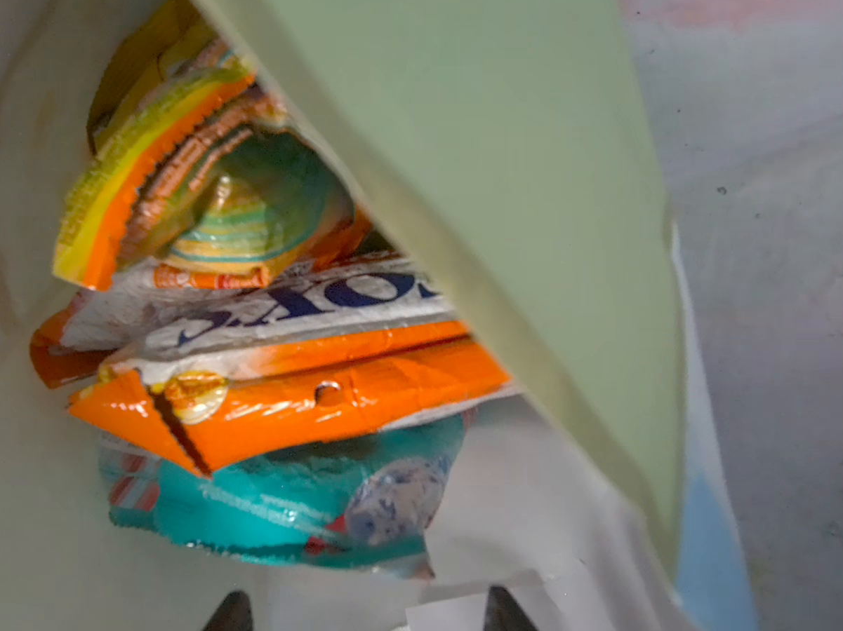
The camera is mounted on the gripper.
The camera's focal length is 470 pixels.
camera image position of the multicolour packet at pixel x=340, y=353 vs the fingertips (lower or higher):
higher
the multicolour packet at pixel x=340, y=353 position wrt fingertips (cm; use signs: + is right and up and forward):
[-0.2, 4.6, 1.7]
